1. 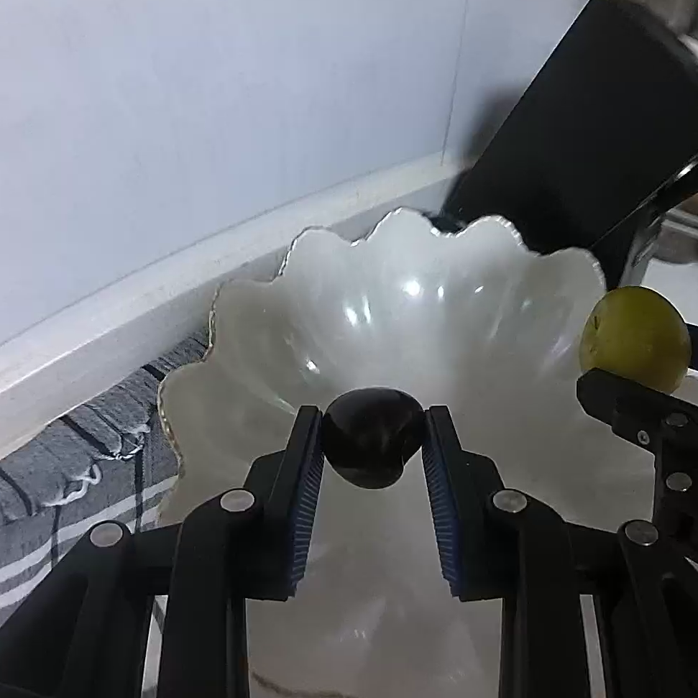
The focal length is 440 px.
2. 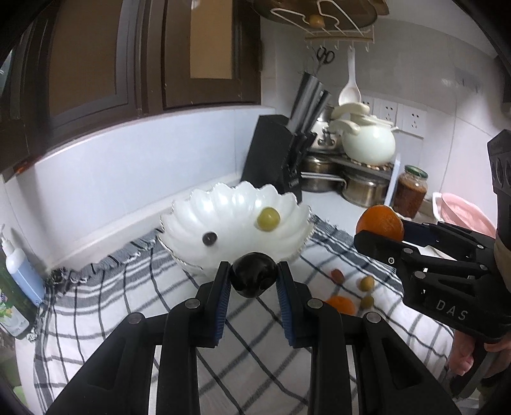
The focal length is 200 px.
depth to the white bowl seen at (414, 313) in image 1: 28.1 cm
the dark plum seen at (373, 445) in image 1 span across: 2.6 cm
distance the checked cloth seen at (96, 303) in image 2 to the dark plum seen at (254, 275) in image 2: 32.9 cm
